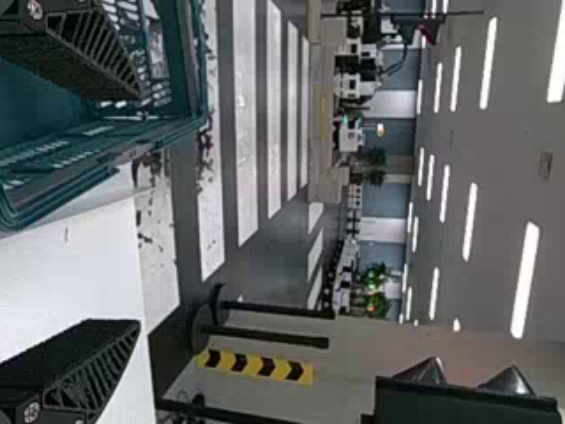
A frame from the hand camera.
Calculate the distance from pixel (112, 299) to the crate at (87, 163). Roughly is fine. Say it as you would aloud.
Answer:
Thirty-two centimetres.
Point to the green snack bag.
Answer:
Not in view.
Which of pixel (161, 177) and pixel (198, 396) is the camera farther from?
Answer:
Pixel (198, 396).
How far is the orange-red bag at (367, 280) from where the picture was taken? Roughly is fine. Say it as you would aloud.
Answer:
Not visible.
